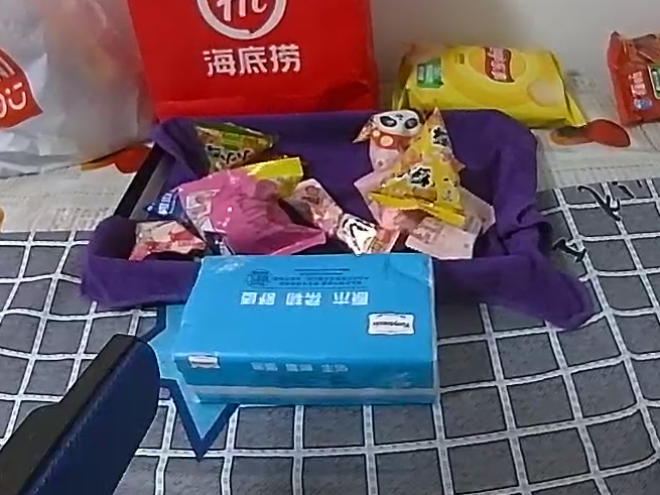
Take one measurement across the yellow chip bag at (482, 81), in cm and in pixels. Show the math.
Physical size ~ 17.3 cm
Endpoints: (400, 70), (569, 93)
Size in pixels = sqrt((569 - 400)**2 + (93 - 70)**2) = 171 px
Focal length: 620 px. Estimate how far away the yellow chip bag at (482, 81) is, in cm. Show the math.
Distance from the camera = focal length * physical size / size in pixels = 620 * 17.3 / 171 = 62.7 cm
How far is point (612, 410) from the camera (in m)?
0.35
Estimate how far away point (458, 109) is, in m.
0.58
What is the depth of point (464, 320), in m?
0.42
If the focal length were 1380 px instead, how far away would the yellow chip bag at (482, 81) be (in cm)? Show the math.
Distance from the camera = focal length * physical size / size in pixels = 1380 * 17.3 / 171 = 139.6 cm
